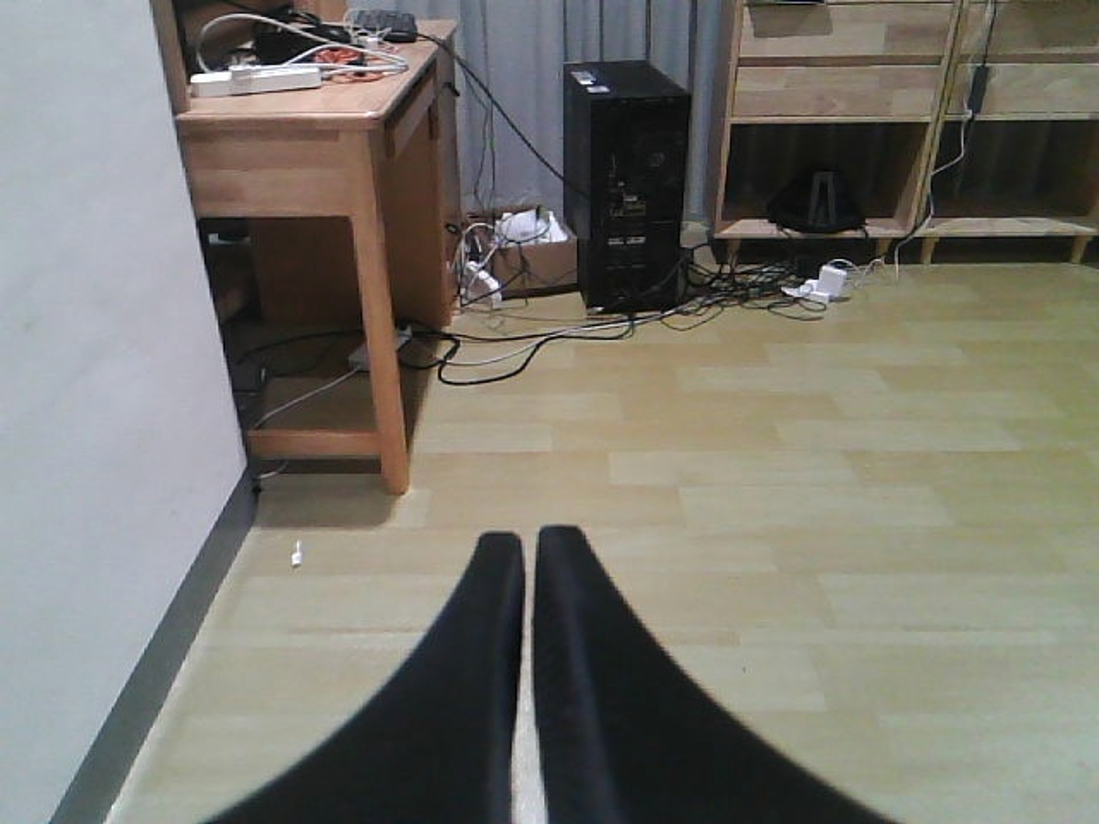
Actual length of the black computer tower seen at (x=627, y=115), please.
Around 0.70 m
